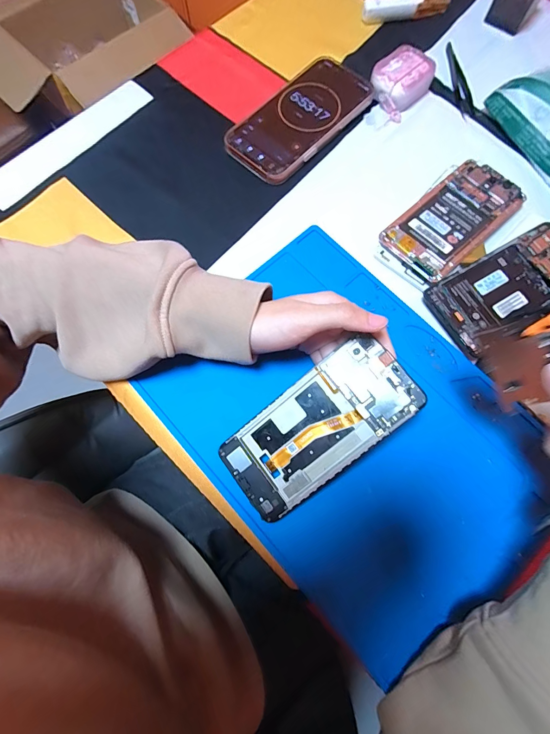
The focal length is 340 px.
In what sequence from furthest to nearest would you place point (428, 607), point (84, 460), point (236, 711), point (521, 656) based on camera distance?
point (84, 460)
point (236, 711)
point (428, 607)
point (521, 656)

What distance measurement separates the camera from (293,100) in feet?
1.208

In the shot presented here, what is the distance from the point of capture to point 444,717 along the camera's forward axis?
0.651 feet

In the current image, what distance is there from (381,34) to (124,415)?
615 millimetres

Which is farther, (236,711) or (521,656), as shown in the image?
(236,711)

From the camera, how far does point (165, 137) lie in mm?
366

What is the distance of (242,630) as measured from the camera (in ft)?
1.494

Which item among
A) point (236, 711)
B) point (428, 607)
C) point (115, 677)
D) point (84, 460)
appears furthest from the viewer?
point (84, 460)

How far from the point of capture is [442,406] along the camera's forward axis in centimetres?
29.0

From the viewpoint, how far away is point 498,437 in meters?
0.282

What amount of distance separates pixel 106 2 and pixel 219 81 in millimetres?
717

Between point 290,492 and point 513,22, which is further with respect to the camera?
point 513,22

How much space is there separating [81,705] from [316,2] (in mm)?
753

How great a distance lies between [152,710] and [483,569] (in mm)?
318

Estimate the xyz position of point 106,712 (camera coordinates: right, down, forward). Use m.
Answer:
(-0.127, 0.260, 0.258)

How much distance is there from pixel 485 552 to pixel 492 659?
0.250 ft

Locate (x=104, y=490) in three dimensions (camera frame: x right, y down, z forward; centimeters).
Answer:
(-26.2, 19.0, 52.6)

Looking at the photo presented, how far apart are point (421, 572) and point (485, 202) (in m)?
0.334

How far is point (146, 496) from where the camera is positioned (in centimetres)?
50.6

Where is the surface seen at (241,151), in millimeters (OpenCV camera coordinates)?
(-34, -223, 355)

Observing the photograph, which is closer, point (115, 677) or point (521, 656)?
point (521, 656)

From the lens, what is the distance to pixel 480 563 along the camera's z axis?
0.841 feet

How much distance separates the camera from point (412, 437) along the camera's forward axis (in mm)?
281
